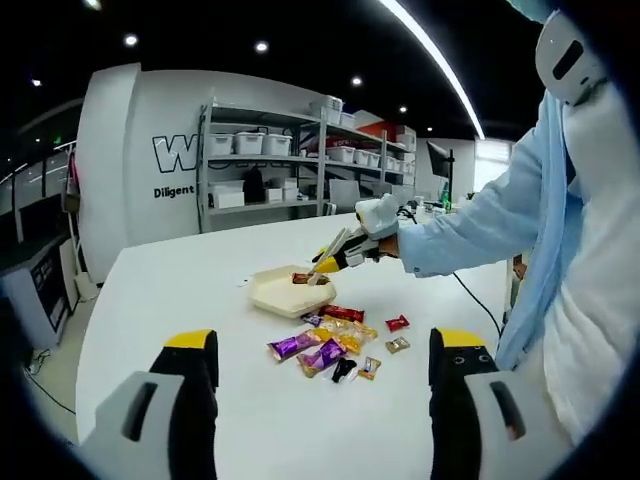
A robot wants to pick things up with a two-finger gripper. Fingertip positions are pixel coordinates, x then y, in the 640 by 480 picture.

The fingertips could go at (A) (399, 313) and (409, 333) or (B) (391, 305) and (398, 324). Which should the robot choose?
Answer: A

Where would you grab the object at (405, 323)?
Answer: [[381, 327], [411, 321]]

